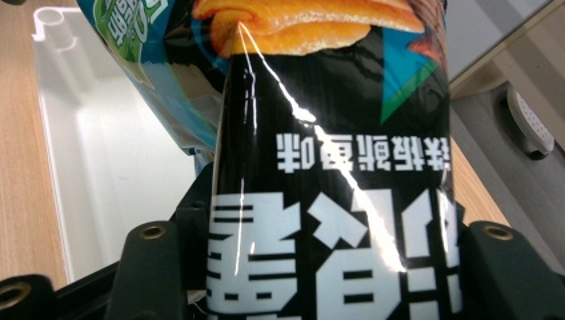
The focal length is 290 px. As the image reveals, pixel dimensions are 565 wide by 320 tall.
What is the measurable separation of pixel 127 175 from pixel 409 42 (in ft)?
0.889

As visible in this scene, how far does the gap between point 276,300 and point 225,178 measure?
27 millimetres

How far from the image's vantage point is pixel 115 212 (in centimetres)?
25.4

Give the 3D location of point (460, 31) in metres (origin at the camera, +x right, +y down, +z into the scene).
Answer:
(0.750, -0.539, 1.208)

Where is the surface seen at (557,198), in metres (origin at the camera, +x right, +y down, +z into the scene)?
(1.386, 0.193, 1.448)

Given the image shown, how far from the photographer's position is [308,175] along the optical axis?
0.062 metres

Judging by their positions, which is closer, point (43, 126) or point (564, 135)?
point (43, 126)

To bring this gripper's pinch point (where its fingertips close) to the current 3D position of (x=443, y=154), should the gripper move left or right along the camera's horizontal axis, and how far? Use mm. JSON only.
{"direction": "right", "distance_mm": 28}

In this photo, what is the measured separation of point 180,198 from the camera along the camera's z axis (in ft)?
0.914

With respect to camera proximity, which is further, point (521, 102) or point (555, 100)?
point (521, 102)

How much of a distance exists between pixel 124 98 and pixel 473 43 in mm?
1365

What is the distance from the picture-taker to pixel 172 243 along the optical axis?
0.068 meters

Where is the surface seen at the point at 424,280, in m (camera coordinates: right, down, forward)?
(0.031, 0.026, 0.062)

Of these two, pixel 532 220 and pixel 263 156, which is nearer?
pixel 263 156

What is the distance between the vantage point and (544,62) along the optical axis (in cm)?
103.7

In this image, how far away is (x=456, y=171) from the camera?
416mm

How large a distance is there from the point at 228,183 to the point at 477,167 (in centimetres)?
159.3

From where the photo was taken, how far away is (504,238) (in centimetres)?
7.1

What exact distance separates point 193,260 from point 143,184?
227 mm

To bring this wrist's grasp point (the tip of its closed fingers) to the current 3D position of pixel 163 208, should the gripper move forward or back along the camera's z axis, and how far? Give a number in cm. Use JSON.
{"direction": "forward", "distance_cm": 15.7}

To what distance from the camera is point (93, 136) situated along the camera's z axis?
0.898 feet

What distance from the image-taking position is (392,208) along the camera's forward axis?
2.47 inches

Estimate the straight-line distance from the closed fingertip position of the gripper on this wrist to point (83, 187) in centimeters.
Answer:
22.7

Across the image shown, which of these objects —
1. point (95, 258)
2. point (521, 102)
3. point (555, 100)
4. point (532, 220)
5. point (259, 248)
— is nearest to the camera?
point (259, 248)

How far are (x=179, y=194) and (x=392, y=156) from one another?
0.824 ft

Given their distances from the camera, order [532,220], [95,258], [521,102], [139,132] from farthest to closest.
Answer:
1. [521,102]
2. [532,220]
3. [139,132]
4. [95,258]

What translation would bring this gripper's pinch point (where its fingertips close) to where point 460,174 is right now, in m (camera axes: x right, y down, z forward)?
(0.249, 0.014, 0.303)
